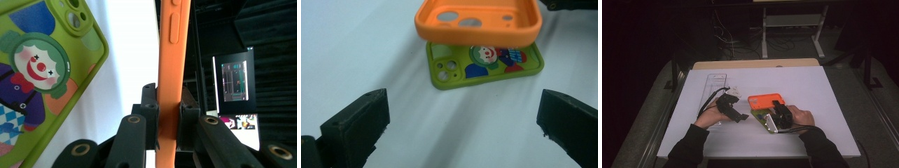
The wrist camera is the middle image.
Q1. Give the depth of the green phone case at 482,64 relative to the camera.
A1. The camera sees the green phone case at 482,64 at a depth of 195 millimeters.

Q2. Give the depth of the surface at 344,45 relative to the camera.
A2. The camera sees the surface at 344,45 at a depth of 205 millimeters.

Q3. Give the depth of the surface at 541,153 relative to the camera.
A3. The camera sees the surface at 541,153 at a depth of 170 millimeters.

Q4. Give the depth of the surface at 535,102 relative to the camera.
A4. The camera sees the surface at 535,102 at a depth of 193 millimeters.

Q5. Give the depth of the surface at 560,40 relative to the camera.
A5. The camera sees the surface at 560,40 at a depth of 234 millimeters.

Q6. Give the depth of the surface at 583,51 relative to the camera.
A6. The camera sees the surface at 583,51 at a depth of 229 millimeters.

